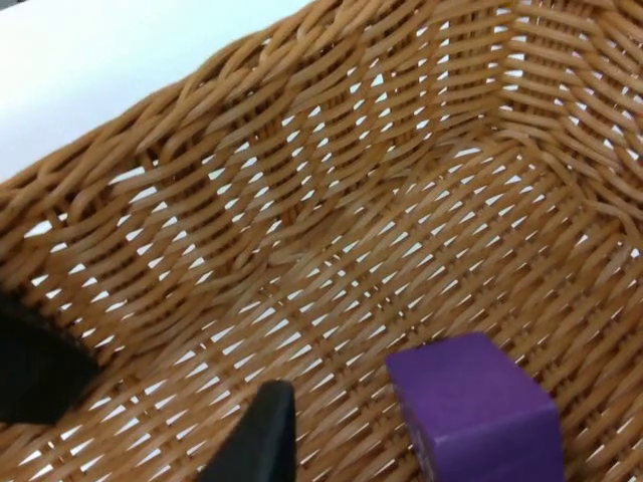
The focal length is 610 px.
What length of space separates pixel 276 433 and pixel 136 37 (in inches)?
19.87

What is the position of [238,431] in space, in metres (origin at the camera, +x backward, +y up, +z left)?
(-0.094, -0.026, 0.012)

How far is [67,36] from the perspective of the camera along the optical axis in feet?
1.705

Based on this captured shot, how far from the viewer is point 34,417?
0.175 m

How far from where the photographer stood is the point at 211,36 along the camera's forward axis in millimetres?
530

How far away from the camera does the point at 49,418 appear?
182mm

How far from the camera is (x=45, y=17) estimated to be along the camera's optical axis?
0.530 m

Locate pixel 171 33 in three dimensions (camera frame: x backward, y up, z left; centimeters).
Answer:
(-52.8, 19.3, 12.8)

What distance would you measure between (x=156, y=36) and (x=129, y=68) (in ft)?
0.138

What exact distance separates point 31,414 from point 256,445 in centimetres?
11.3

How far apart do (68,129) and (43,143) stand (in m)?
0.021

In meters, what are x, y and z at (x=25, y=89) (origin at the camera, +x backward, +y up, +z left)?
(-0.488, 0.133, 0.233)

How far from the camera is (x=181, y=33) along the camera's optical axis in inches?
20.86

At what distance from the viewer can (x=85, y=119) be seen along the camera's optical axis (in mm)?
478

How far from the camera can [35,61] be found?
50.4 cm

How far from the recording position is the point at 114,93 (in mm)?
493
